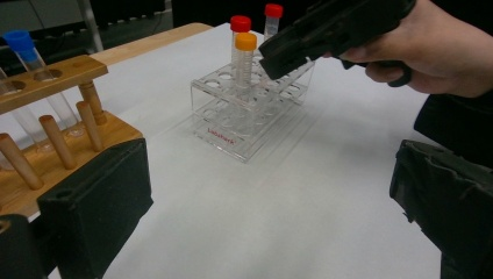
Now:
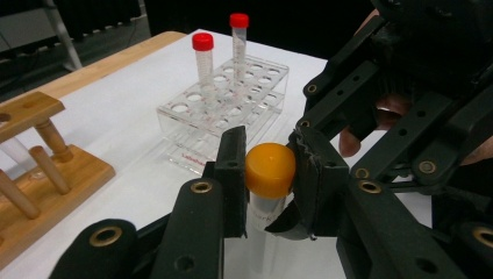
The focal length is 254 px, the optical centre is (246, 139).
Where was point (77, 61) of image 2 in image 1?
[100, 46]
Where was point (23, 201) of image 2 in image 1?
[65, 150]
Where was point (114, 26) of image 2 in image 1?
[138, 18]
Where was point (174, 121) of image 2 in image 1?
[207, 95]
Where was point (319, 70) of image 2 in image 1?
[340, 70]
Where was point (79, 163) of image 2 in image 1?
[112, 127]
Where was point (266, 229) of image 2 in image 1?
moved
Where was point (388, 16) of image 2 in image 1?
moved
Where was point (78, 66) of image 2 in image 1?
[101, 53]
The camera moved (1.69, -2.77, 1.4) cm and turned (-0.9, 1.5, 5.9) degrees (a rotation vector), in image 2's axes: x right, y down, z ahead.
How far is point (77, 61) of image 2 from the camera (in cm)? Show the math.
Match in image 1: (100, 46)
Lens distortion: small
With the camera's turn undone = (100, 46) rotated by (0.9, -1.5, -5.9) degrees = (81, 56)
Shift in y = 56 − 61 = -5 px, too small to triangulate
Depth by eye ≈ 156.3 cm
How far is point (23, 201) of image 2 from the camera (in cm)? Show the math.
Match in image 1: (65, 150)
Lens distortion: small
With the camera's turn undone = (65, 150) rotated by (0.9, -1.5, -5.9) degrees = (57, 165)
Shift in y = 165 − 201 = -36 px
Pixels from centre = 165 − 139 = 26 px
Depth = (focal length × move down − pixels from centre × move ahead) / shift = (254 × (-2.77) − 26 × 1.4) / (-36) = (-703.58 − 36.4) / (-36) = -739.98 / (-36) = 20.6 cm
